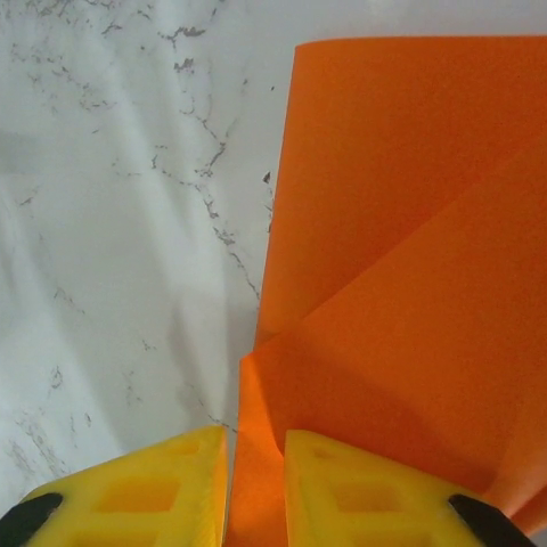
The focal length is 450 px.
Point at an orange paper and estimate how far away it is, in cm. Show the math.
Position in the image: (442, 296)
Edge pixels: (423, 39), (423, 470)
Apparent size = 470 − 39 = 431 px
True size ≈ 6.5 cm
Distance from the camera = focal length × true size / apparent size = 450 × 6.5 / 431 = 6.8 cm
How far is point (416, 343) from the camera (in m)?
0.07
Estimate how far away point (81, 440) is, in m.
0.17
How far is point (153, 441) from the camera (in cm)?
13.4
